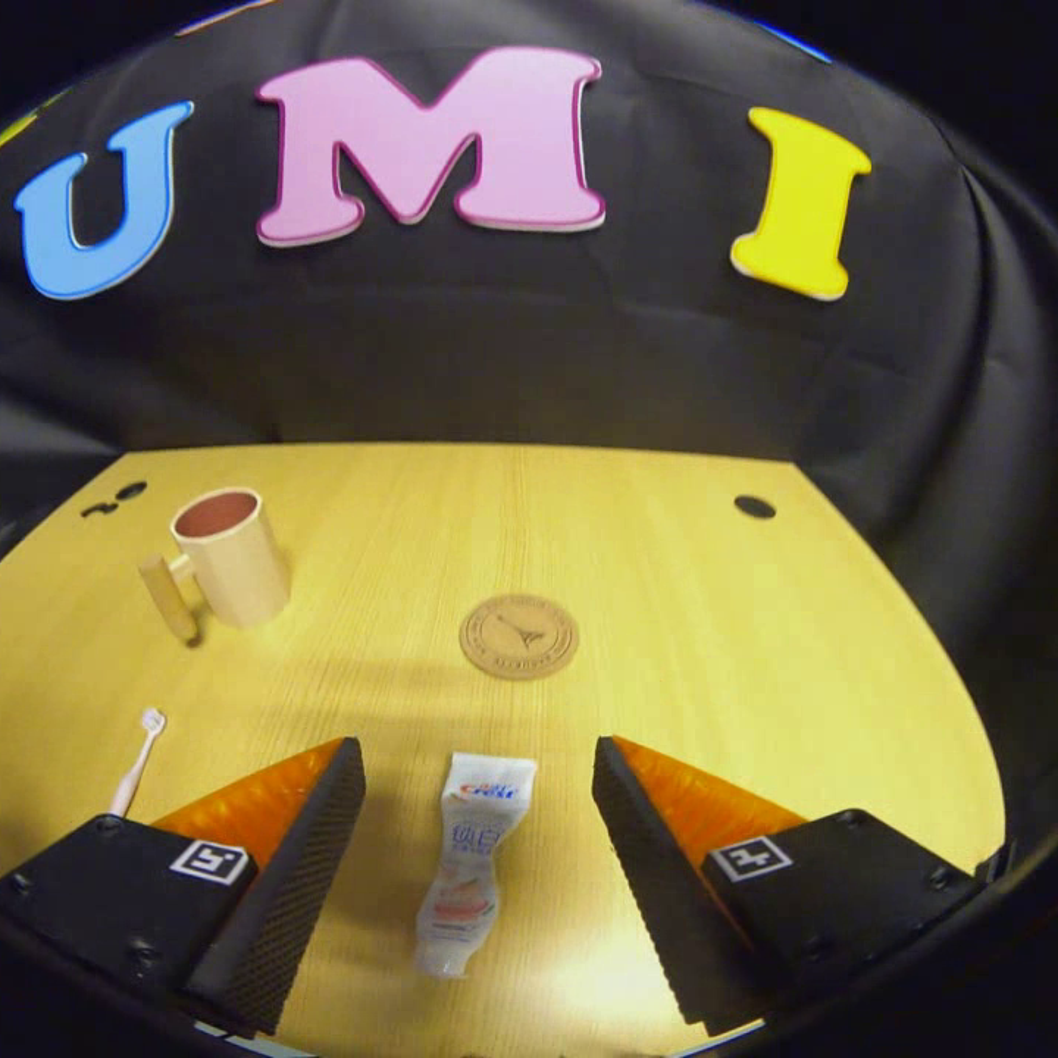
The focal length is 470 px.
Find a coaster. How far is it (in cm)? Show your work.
Location: (519, 637)
Edges: (460, 637), (578, 637)
Span in the image = 578 − 460 = 118 px
Actual span ≈ 9.0 cm
Depth = focal length × actual span ÷ span in the image = 470 × 9.0 ÷ 118 = 35.8 cm
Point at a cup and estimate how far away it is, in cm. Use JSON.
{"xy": [231, 557], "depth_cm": 32.0}
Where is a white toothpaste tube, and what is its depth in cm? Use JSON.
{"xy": [469, 863], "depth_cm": 20.2}
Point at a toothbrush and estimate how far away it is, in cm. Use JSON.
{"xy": [125, 792], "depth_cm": 20.7}
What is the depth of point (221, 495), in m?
0.353
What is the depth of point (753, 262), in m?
0.380
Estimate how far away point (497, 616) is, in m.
0.370
